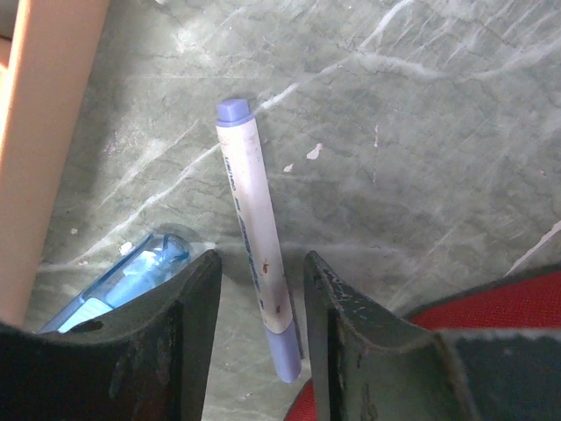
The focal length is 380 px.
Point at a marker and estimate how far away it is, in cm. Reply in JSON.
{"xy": [240, 148], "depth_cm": 12.2}
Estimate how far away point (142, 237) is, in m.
0.147
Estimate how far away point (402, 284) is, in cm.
16.1
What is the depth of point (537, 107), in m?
0.131
